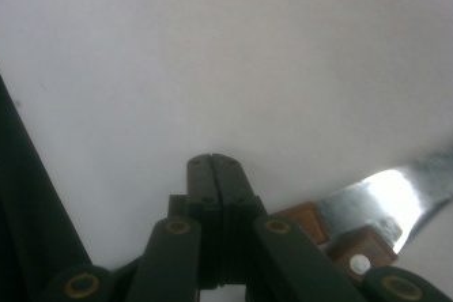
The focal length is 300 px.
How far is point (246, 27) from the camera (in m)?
0.11
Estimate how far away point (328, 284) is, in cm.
5.1
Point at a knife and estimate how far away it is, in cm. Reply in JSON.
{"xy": [363, 222], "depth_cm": 9.9}
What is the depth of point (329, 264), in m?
0.06
